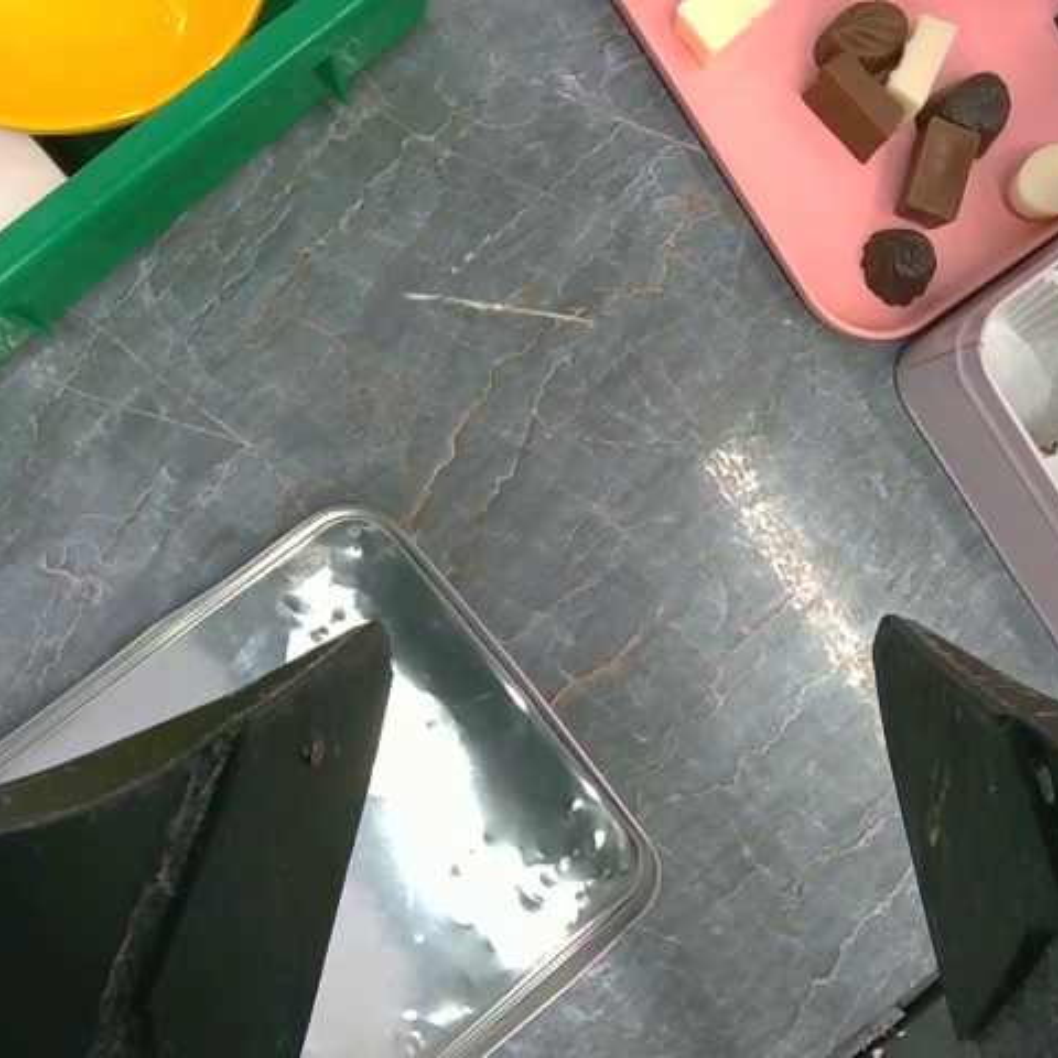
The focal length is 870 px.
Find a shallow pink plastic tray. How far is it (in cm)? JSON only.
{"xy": [816, 203], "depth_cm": 33.3}
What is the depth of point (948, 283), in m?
0.341
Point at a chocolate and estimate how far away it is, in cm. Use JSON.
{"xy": [973, 104], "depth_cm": 32.9}
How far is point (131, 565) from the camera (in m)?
0.291
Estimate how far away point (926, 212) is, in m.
0.327
